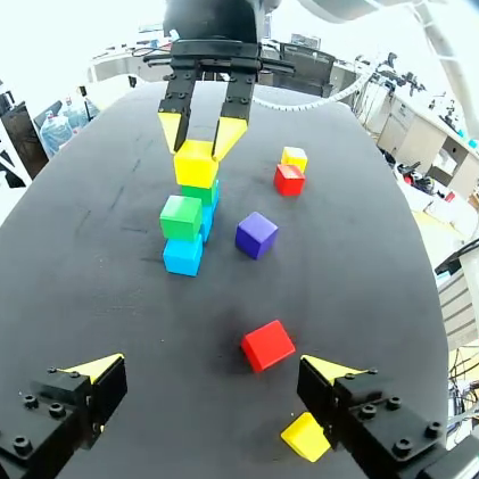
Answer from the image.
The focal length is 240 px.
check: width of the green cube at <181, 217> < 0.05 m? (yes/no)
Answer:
yes
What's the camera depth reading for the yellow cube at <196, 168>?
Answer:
about 0.182 m
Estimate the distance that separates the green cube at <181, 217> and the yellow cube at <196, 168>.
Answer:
about 0.043 m
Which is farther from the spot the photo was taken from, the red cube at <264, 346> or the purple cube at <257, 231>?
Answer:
the purple cube
